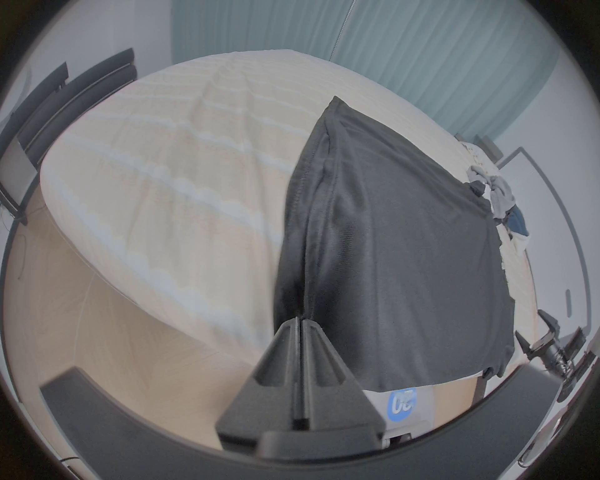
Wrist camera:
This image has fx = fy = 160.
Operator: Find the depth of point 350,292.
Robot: 11cm
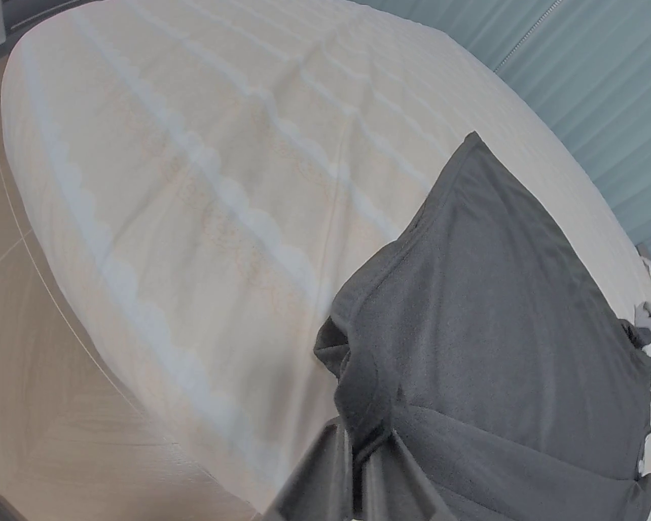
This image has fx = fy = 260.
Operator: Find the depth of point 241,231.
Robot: 14cm
